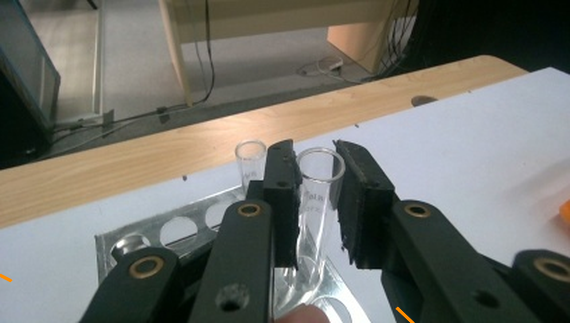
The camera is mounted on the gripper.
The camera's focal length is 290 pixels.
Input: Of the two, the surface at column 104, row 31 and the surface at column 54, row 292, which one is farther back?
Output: the surface at column 104, row 31
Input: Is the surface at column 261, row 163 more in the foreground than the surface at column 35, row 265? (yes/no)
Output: yes
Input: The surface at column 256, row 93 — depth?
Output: 1.660 metres
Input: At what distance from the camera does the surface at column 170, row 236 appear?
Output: 0.148 metres
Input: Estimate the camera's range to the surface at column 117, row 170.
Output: 0.308 metres
